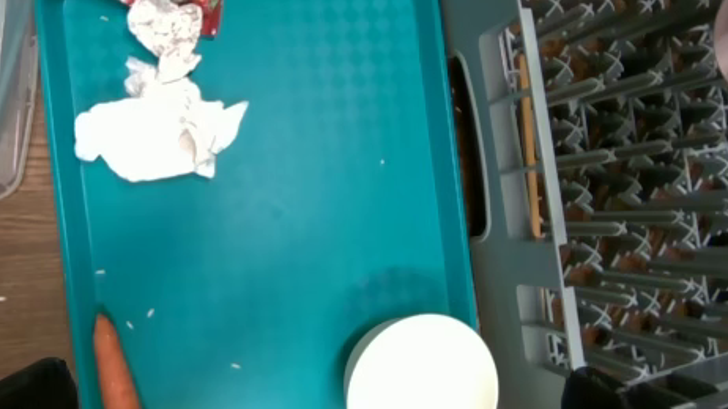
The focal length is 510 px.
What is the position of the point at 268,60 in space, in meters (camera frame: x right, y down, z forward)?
(-0.074, -0.111, 0.391)

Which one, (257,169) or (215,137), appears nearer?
(215,137)

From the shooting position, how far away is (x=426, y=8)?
0.426 m

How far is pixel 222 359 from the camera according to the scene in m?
0.373

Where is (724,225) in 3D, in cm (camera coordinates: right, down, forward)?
(32.8, 2.0, 49.4)

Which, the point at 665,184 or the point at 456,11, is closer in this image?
the point at 456,11

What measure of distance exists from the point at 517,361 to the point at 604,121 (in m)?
0.227

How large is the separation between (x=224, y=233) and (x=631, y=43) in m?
0.402

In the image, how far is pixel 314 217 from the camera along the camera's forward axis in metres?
0.399

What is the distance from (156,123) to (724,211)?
479 mm

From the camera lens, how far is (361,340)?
1.295ft

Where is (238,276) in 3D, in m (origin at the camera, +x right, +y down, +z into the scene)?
(-0.095, 0.054, 0.379)

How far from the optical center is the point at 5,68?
1.024ft

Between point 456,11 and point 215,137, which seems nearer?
point 215,137

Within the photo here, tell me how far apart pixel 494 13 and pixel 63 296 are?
0.365 m

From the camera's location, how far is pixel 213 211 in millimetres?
374

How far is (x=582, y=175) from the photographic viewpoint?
464 mm

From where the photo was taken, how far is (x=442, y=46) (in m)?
0.424

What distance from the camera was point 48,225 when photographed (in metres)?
0.340

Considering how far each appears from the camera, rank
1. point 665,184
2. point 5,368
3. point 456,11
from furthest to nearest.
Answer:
point 665,184
point 456,11
point 5,368

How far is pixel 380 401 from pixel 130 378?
177 mm

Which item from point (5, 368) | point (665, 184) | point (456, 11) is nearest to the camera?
point (5, 368)

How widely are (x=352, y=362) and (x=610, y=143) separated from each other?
0.305m
